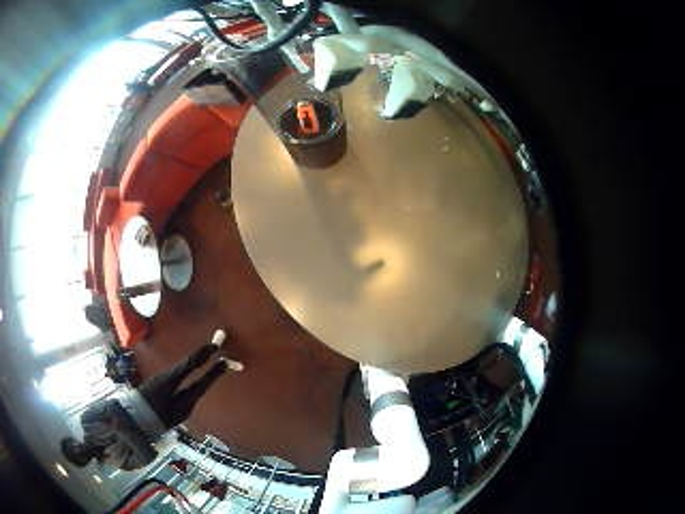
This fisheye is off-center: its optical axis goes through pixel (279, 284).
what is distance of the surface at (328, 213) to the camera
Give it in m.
0.278 m

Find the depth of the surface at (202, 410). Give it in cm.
209.2 cm

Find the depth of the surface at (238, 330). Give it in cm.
140.6 cm

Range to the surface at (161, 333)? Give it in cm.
196.9 cm

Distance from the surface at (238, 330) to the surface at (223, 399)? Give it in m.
1.189 m

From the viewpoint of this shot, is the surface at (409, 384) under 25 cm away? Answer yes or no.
no

